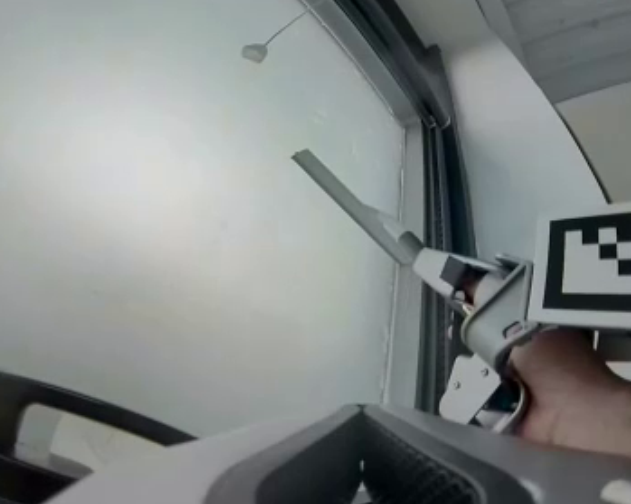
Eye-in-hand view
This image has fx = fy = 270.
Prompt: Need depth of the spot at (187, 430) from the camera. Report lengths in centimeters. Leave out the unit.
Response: 16.2

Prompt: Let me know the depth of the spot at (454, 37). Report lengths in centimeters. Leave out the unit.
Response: 88.1

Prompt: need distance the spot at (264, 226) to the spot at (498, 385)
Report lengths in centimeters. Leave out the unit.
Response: 23.0

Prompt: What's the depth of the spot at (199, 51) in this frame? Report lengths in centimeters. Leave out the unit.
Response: 25.6

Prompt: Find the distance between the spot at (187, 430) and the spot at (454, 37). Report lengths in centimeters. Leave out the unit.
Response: 139.3

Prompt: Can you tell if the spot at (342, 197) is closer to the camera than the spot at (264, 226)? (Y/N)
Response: N

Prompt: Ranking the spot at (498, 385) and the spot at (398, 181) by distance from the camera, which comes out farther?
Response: spot at (398, 181)

